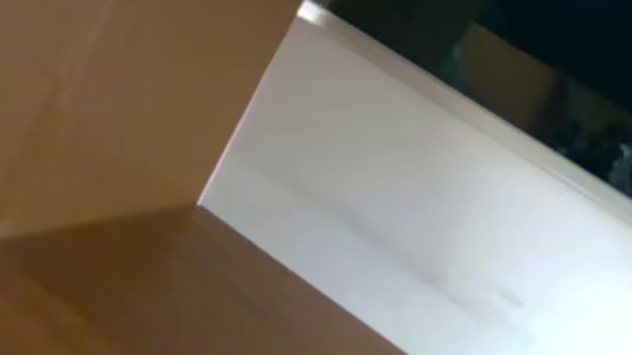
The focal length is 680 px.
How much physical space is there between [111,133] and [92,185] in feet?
0.261

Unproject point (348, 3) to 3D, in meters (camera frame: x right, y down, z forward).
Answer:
(0.057, -0.289, 1.125)

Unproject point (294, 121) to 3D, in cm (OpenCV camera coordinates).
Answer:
(-3.0, -8.9, 109.5)

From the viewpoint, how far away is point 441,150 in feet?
3.304

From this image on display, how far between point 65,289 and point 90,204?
0.536ft

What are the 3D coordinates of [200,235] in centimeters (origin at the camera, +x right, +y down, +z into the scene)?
(-16.8, 8.8, 106.0)

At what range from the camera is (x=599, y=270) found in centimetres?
92.7

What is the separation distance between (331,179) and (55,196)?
0.402m

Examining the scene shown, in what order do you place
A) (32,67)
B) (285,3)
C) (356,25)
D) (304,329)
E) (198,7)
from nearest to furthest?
(32,67), (198,7), (304,329), (285,3), (356,25)

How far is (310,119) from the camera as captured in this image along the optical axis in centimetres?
108.4

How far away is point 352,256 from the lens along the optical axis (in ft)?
3.521

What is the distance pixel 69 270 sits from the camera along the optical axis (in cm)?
81.7

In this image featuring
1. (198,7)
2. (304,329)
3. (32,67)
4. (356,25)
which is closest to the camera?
(32,67)

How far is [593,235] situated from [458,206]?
0.666 feet

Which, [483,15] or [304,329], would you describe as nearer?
[304,329]

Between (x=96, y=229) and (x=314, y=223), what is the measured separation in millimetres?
326

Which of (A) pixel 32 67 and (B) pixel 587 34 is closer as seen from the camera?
(A) pixel 32 67

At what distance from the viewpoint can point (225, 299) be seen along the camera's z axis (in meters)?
0.927

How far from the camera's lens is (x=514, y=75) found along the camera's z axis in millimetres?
1037

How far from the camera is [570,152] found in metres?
1.008

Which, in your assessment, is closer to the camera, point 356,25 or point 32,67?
point 32,67

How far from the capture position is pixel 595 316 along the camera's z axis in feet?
3.061

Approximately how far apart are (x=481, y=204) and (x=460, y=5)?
326 millimetres
